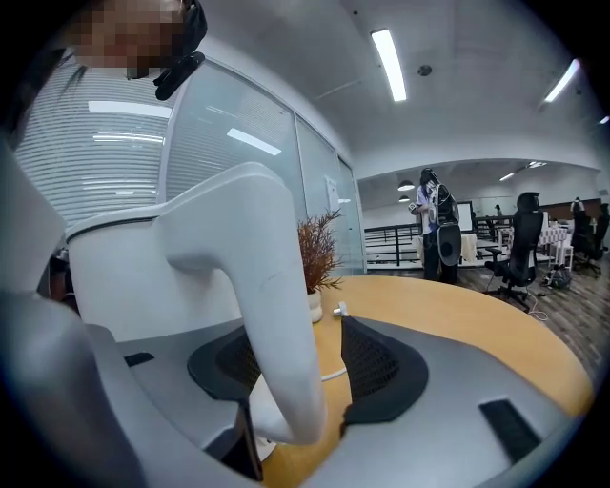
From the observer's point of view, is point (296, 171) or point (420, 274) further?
point (420, 274)

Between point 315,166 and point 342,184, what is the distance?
0.87 meters

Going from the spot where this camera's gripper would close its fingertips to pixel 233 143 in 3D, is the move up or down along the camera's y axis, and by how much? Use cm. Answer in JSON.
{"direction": "up", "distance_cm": 68.5}

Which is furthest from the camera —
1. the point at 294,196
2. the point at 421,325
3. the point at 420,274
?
the point at 420,274

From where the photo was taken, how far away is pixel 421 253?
1816 millimetres

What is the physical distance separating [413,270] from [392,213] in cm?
285.2

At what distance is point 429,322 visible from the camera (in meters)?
0.23

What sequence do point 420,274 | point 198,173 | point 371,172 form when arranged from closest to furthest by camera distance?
1. point 198,173
2. point 420,274
3. point 371,172

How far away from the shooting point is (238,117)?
2.408 feet

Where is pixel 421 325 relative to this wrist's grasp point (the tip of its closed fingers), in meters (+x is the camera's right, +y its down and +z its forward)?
(0.247, 0.114, 0.124)

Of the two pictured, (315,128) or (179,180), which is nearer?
(179,180)

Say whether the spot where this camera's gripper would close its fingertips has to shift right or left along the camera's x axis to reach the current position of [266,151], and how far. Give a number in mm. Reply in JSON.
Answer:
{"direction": "left", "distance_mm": 292}

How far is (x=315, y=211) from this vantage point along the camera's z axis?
1450mm

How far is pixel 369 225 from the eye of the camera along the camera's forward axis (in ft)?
16.80

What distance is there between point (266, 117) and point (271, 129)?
11.1 cm

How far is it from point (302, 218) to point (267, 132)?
78.2cm

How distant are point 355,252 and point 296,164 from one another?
6.096 ft

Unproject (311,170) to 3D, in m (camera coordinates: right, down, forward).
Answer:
(0.049, -0.806, 1.438)

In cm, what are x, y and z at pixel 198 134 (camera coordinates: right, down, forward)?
(-57.4, -58.9, 54.6)

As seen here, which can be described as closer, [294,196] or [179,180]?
[179,180]

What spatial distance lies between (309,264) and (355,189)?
116.77 inches

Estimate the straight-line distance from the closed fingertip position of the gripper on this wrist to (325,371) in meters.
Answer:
0.16

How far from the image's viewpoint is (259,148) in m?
0.89

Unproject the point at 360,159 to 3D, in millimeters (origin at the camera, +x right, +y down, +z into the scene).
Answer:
(1199, -1903, 2811)

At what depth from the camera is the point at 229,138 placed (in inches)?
27.45

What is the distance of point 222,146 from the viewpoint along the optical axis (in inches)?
26.32

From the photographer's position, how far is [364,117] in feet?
7.84
